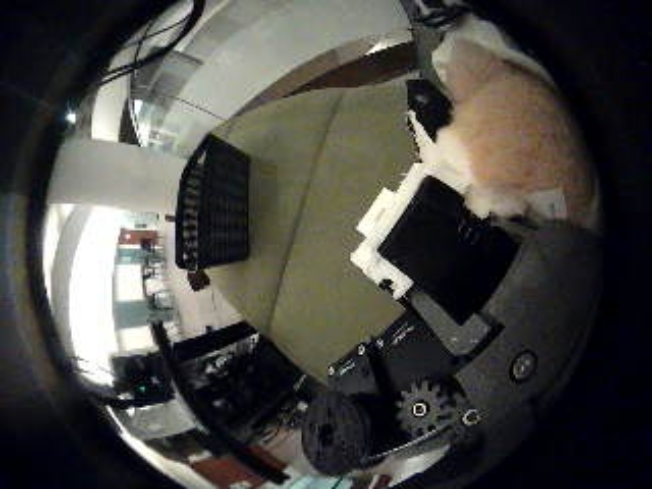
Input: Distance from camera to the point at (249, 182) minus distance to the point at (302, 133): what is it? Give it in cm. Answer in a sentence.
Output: The point at (249, 182) is farther from the camera than the point at (302, 133) by 7.9 centimeters.
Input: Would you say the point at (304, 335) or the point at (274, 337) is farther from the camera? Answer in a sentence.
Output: Comparing the point at (304, 335) with the point at (274, 337), the object at greater depth is the point at (274, 337).
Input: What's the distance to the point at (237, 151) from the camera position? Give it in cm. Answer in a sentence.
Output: The point at (237, 151) appears at a camera distance of 36.1 centimeters.
